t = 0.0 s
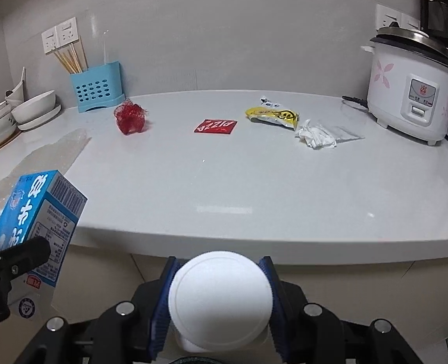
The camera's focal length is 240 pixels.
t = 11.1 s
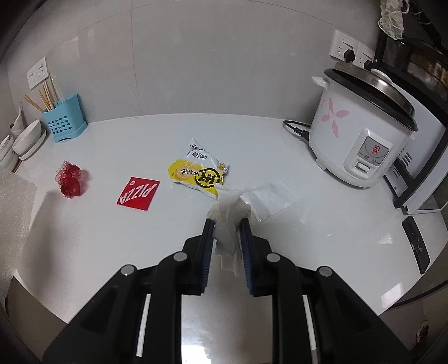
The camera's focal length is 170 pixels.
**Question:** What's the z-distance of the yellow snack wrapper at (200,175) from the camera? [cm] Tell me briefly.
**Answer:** Estimated at 28.3 cm.

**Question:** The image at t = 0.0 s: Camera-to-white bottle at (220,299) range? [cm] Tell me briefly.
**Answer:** 7.3 cm, roughly.

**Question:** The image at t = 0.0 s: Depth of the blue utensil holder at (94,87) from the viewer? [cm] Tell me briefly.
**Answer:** Somewhere near 59.8 cm.

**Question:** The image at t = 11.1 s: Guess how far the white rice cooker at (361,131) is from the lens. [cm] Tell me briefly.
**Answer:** It's roughly 22.2 cm from the lens.

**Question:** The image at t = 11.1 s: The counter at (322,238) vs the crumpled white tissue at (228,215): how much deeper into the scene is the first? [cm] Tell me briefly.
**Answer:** My estimate is 13.3 cm.

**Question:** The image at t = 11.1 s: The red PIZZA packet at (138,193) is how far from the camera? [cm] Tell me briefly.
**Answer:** Its depth is about 26.8 cm.

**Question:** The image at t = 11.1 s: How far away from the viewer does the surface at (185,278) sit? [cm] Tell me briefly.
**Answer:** Maybe 6.7 cm.

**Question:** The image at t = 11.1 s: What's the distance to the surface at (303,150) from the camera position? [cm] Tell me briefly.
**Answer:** The camera is 38.7 cm from the surface at (303,150).

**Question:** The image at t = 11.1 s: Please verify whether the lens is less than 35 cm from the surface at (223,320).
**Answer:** yes

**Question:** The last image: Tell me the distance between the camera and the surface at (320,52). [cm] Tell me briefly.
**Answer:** The depth is 30.7 cm.

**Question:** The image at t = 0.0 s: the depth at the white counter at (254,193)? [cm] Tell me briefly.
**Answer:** Maybe 26.8 cm.

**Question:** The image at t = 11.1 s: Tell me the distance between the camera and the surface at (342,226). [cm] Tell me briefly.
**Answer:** 25.5 cm, roughly.

